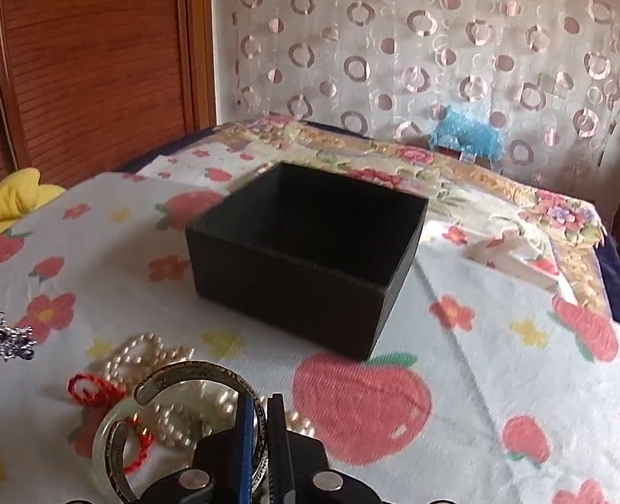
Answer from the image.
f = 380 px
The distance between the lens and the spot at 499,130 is 1761 mm.
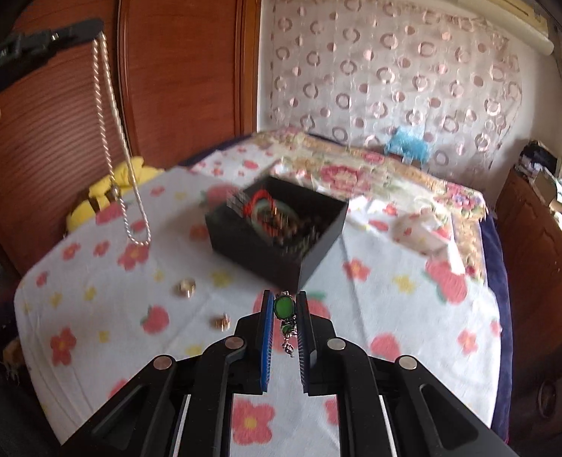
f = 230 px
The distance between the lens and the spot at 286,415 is 146 mm.
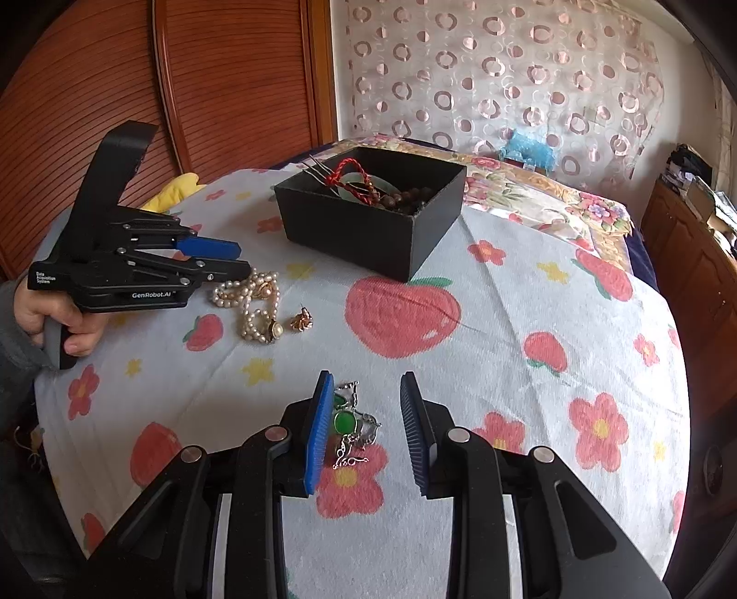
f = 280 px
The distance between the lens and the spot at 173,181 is 524 mm.
